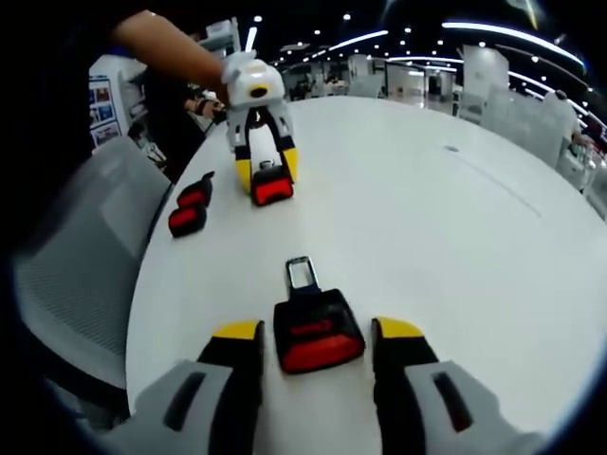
estimated depth of the surface at (360, 203)	228mm
line length the surface at (445, 141) to the surface at (363, 237)	439mm
camera range to the surface at (445, 141)	394mm
direct distance the surface at (201, 286)–the surface at (360, 203)	194mm
the surface at (346, 148) ↔ the surface at (244, 211) distance	249mm
